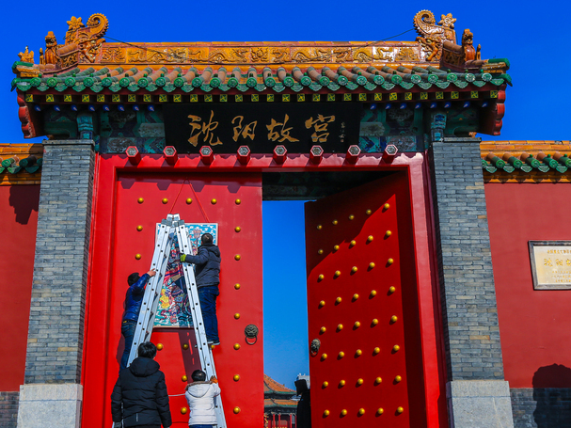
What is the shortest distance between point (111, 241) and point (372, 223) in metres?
3.22

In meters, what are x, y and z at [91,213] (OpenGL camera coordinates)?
(-2.27, 0.01, -7.16)

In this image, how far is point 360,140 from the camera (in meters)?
7.63

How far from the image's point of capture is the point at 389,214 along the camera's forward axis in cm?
771

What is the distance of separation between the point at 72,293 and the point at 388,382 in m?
3.72

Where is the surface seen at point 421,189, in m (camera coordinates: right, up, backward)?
(1.64, 0.29, -7.48)

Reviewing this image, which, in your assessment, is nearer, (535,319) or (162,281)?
(162,281)

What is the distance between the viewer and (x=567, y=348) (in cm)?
763

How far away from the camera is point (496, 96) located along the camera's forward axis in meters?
7.20

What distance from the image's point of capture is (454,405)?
6.42 m

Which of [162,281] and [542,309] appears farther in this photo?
[542,309]

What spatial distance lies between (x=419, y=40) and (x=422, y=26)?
21 cm

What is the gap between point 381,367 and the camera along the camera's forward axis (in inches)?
286

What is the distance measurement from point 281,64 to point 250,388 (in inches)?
180

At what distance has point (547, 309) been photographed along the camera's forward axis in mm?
7796

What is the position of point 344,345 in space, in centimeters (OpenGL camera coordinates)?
(74, -164, -765)

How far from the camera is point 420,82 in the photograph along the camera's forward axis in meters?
7.09

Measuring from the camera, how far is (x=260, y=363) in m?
6.88

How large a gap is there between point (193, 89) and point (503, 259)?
175 inches

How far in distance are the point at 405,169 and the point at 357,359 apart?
7.87 ft
